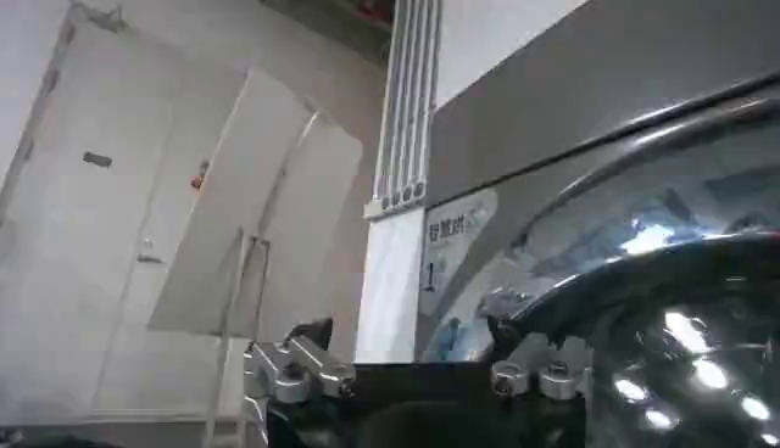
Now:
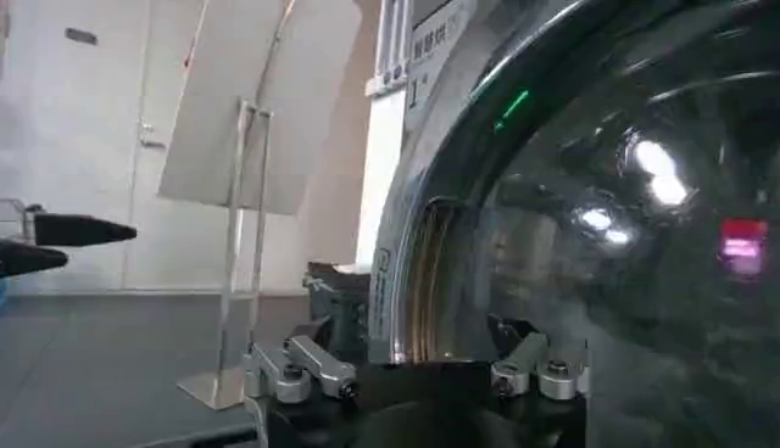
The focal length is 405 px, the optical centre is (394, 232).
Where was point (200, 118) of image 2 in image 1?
[201, 249]
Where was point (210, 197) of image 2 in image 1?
[202, 327]
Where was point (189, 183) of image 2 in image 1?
[182, 314]
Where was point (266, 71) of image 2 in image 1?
[270, 203]
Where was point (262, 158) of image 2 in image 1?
[260, 286]
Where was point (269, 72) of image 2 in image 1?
[273, 204]
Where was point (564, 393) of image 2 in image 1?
on the gripper
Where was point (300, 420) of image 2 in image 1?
on the gripper
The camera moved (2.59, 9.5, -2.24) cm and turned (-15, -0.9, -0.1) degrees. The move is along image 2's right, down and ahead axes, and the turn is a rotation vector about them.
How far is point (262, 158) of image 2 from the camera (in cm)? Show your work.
Same point in image 1: (260, 286)
Lens distortion: small
Corrected for the turn = (260, 286) rotated by (15, 0.9, 0.1) degrees = (267, 179)
Disparity in y = 179 - 158 = 21 px
Pixels from centre = 179 - 232 = -53 px
Depth = (focal length * move down - pixels from centre * move ahead) / disparity = (405 * 9.5 - (-53) * (-2.24)) / 21 = (3847.5 - 118.72) / 21 = 3728.78 / 21 = 177.6 cm
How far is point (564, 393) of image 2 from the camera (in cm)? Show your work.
Same point in image 1: it moves with the camera, so can't triangulate
Depth ≈ 15.7 cm
